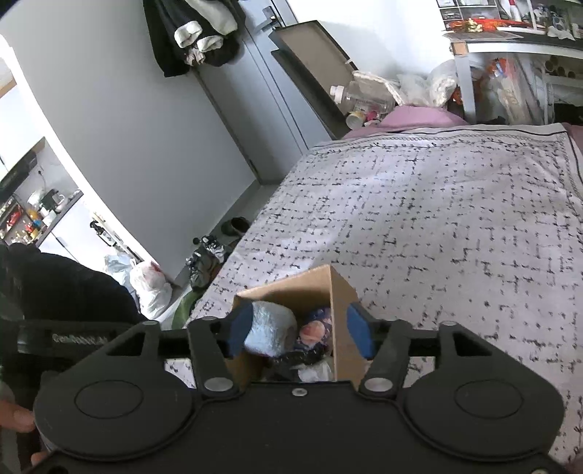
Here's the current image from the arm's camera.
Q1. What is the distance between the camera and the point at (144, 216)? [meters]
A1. Roughly 1.254m from the viewpoint.

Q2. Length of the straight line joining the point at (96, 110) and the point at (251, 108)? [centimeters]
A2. roughly 88.3cm

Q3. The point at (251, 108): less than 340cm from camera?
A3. yes

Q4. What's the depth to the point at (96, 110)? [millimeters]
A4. The point at (96, 110) sits about 933mm away.

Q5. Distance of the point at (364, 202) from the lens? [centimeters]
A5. Around 53.4cm.

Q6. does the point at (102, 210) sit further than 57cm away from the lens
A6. yes

